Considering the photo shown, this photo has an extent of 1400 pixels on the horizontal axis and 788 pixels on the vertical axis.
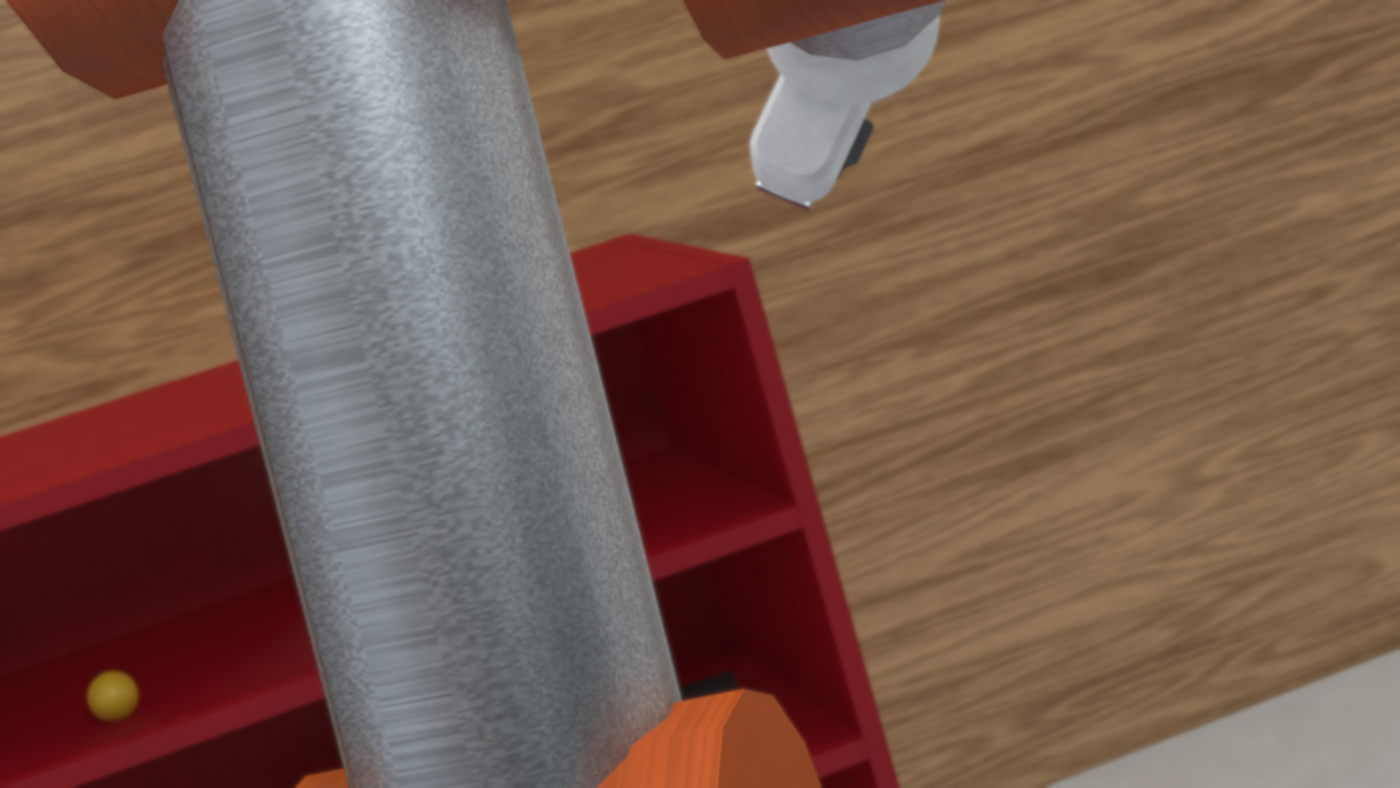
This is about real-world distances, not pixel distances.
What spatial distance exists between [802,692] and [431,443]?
51.82 inches

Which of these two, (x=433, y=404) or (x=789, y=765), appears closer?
(x=433, y=404)

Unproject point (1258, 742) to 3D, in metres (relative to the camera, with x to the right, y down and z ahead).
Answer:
(0.596, 0.372, 2.820)

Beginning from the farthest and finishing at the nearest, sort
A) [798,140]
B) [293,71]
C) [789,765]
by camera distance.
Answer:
[798,140] > [789,765] > [293,71]

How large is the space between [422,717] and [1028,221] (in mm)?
2326

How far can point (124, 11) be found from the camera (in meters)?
0.516

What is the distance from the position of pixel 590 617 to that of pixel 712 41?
304mm

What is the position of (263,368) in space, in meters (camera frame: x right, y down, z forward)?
(-0.086, -0.005, 0.520)

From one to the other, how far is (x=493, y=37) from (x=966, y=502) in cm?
231.4

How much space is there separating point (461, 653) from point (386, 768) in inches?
1.18

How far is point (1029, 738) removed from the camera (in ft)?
9.372

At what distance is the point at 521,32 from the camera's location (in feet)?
8.595

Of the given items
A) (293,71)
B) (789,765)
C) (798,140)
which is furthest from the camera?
(798,140)

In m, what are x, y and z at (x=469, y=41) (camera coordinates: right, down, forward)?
(-0.045, -0.069, 0.517)

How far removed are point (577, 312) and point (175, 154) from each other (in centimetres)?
207.2

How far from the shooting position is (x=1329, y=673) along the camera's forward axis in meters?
2.949

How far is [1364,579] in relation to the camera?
2948 millimetres

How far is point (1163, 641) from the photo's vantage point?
2.888 meters

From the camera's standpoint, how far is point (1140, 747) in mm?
2895

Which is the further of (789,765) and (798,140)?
(798,140)

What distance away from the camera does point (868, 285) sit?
2.749 m

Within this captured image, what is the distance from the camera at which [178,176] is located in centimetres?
254.3

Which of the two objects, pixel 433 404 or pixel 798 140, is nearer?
pixel 433 404
